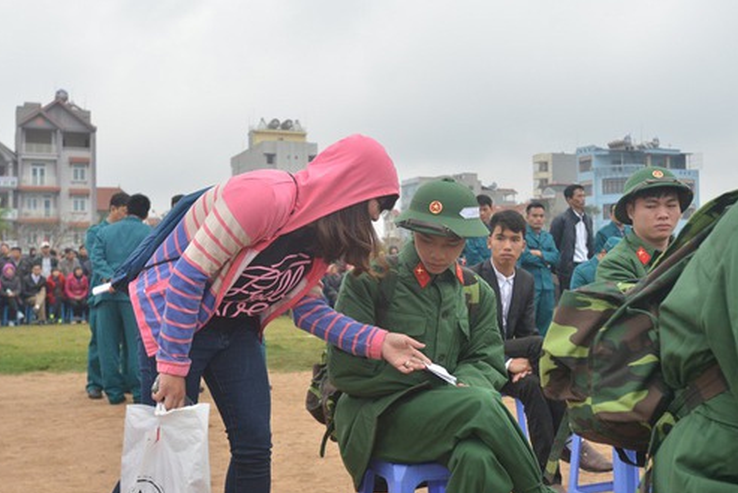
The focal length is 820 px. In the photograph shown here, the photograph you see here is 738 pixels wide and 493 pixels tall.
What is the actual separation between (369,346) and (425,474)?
1.86 ft

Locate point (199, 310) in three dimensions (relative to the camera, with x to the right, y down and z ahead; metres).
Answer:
(-0.66, 0.25, 3.16)

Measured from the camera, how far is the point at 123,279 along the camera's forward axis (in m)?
3.44

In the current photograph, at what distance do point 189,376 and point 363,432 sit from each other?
75cm

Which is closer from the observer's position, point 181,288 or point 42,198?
point 181,288

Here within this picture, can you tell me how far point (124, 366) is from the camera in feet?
29.1

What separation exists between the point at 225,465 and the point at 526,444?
3.58m

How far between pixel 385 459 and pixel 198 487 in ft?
2.59

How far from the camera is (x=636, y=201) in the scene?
15.1 feet

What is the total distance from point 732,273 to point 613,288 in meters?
0.55

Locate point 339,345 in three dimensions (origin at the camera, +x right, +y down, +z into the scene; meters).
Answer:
(-0.13, 0.42, 3.47)

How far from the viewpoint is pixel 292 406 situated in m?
8.71

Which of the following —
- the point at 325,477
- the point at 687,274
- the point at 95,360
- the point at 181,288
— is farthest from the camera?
the point at 95,360

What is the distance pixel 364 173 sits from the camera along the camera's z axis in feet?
10.3

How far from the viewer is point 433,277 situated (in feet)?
12.6

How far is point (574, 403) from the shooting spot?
203 centimetres

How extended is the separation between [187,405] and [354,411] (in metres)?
0.70

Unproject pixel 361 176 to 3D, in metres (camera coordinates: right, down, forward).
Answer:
(-0.03, -0.27, 3.14)

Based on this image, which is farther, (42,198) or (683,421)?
(42,198)

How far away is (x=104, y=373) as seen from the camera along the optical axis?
8.74 meters

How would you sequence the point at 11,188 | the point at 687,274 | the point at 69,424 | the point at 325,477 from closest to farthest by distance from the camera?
the point at 687,274
the point at 325,477
the point at 69,424
the point at 11,188

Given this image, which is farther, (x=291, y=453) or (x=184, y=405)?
(x=291, y=453)

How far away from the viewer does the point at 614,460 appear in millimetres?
4620
